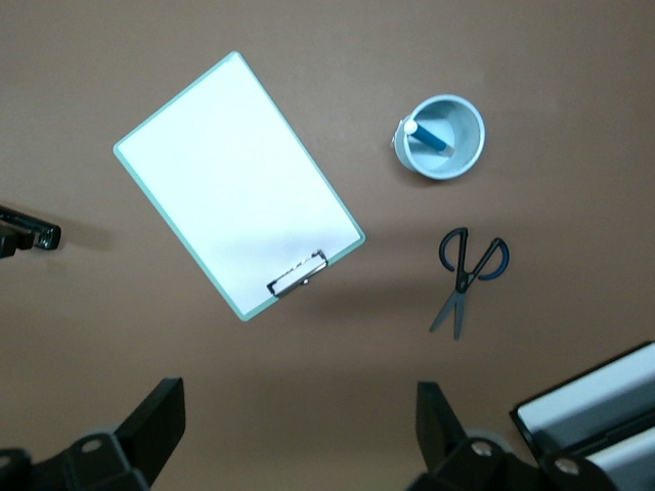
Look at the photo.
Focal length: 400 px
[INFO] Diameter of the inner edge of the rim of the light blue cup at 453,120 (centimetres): 8
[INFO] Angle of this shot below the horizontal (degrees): 79
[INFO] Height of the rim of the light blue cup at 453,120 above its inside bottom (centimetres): 9
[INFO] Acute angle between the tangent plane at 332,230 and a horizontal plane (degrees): 1
